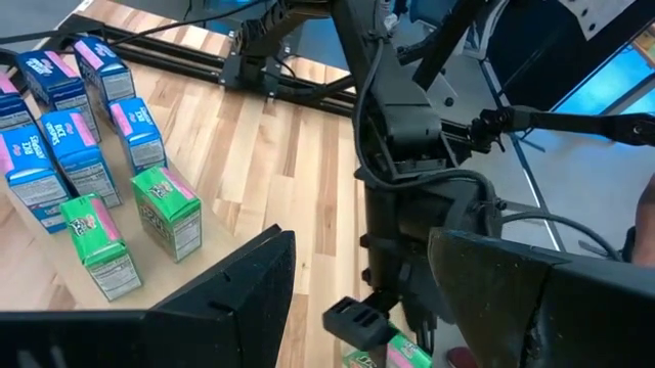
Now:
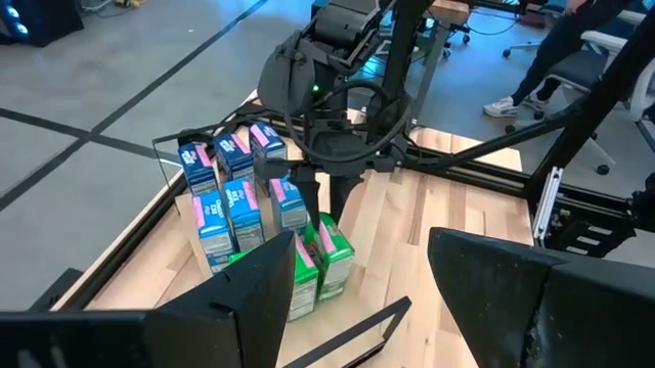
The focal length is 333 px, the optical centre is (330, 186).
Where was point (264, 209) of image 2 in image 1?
[112, 147]
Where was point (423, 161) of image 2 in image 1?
[296, 91]
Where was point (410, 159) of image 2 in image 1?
[284, 90]
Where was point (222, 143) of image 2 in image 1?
[31, 63]
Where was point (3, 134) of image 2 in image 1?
out of view
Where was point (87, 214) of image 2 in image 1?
out of view
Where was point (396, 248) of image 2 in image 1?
[271, 181]
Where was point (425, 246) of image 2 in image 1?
[300, 177]
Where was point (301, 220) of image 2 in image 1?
[157, 156]
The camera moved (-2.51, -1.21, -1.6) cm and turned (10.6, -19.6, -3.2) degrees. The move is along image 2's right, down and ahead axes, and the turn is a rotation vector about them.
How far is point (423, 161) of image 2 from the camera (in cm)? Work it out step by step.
Same point in image 1: (296, 91)
Lens distortion: small
With the camera's turn undone = (296, 91) rotated by (-10.6, 19.6, 3.2) degrees = (415, 155)
Shift in x = 415 - 423 = -8 px, too small to triangulate
Estimated depth ~ 83.5 cm
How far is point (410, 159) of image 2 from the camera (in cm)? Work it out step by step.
Same point in image 1: (284, 90)
Lens distortion: small
With the camera's turn undone = (284, 90) rotated by (-10.6, 19.6, 3.2) degrees = (403, 155)
Shift in x = 403 - 410 = -7 px, too small to triangulate
Estimated depth ~ 83.6 cm
